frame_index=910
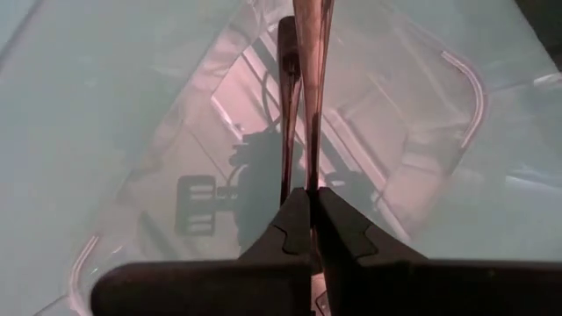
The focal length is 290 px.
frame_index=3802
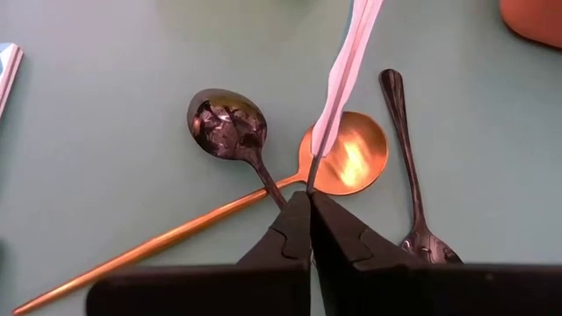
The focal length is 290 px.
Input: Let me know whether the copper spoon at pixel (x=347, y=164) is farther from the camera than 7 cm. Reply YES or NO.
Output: YES.
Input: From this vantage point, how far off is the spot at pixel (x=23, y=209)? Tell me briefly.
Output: It's about 15.9 cm away.
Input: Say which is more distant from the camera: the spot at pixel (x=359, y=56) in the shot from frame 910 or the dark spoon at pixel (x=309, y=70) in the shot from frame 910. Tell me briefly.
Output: I think the spot at pixel (x=359, y=56) in the shot from frame 910.
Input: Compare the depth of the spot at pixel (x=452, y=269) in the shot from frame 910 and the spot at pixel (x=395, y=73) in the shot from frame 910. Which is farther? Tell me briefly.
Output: The spot at pixel (x=395, y=73) in the shot from frame 910 is the farther one.
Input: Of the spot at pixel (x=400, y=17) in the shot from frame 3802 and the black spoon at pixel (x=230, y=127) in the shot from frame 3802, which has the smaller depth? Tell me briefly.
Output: The black spoon at pixel (x=230, y=127) in the shot from frame 3802 is nearer the lens.
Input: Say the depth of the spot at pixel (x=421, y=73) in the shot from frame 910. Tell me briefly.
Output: About 15.6 cm from the camera.
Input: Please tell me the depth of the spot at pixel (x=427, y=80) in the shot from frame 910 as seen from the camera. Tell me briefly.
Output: I'd estimate 15.6 cm.
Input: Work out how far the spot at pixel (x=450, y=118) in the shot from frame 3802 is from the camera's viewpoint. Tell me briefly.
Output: Looks like 20.0 cm.
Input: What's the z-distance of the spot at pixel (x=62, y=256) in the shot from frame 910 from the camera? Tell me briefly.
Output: 14.1 cm from the camera.
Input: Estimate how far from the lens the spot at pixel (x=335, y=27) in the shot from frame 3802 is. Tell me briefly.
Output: Approximately 23.0 cm.
